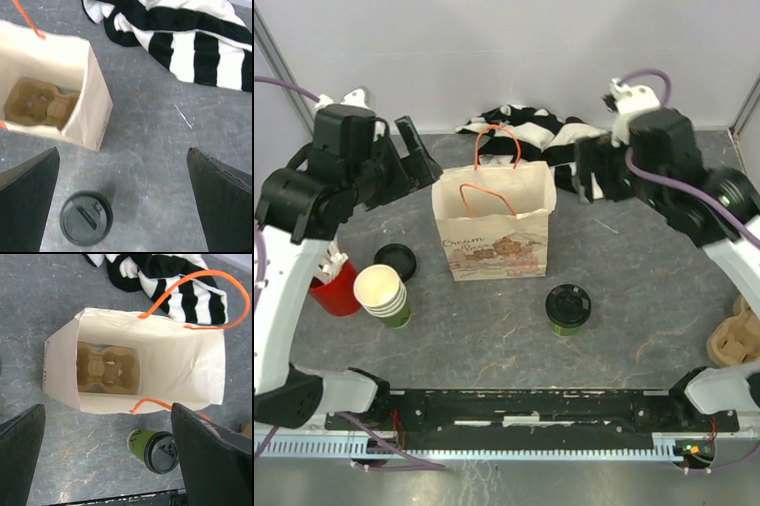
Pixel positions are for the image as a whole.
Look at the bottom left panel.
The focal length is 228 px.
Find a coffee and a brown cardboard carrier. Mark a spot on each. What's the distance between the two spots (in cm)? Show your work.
Coffee: at (154, 448), depth ≈ 46.1 cm
Brown cardboard carrier: at (106, 369), depth ≈ 53.1 cm
Offset in the image plane ≈ 19.1 cm
Depth offset = 53.1 - 46.1 = 7.0 cm
Total distance = √(offset in the image plane² + depth offset²) = √(19.1² + 7.0²) = 20.3 cm
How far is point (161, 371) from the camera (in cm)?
44.4
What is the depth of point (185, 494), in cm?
64.7
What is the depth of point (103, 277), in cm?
54.0
